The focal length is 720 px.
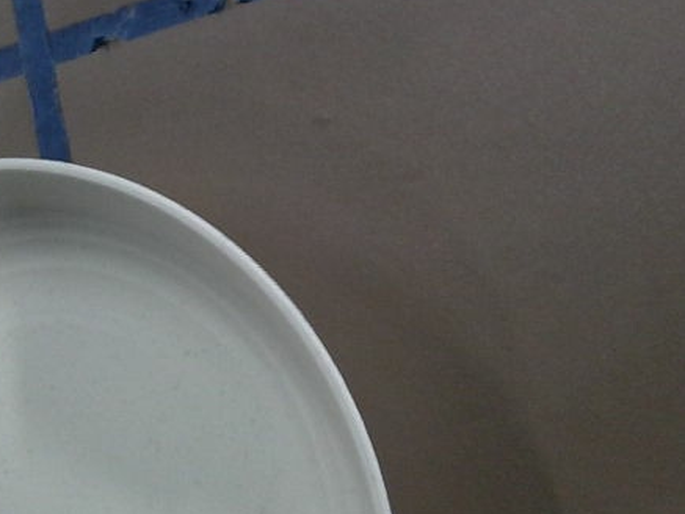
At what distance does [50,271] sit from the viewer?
20.4 cm

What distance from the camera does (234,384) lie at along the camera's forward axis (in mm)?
191

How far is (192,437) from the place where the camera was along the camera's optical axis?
194mm

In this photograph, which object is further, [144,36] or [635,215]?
[144,36]

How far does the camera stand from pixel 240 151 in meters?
0.195

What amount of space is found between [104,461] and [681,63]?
0.179 metres

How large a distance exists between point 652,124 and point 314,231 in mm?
85

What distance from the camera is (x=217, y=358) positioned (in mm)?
193

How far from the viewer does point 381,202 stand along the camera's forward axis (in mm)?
187

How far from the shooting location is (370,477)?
17.3 centimetres

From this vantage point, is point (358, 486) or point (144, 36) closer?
point (358, 486)

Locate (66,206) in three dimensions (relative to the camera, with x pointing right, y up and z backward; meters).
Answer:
(-0.075, 0.014, -0.192)

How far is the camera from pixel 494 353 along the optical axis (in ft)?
0.595

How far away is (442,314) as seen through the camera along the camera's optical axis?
0.603 ft

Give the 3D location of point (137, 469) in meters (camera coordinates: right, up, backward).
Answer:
(-0.056, -0.058, -0.198)

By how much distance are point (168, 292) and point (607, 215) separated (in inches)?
4.47

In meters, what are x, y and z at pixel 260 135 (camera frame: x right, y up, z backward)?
(-0.022, 0.033, -0.193)

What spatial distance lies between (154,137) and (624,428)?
0.142m

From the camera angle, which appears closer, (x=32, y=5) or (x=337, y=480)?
(x=337, y=480)

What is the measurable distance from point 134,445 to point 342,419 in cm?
6.2

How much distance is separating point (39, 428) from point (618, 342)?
0.157m
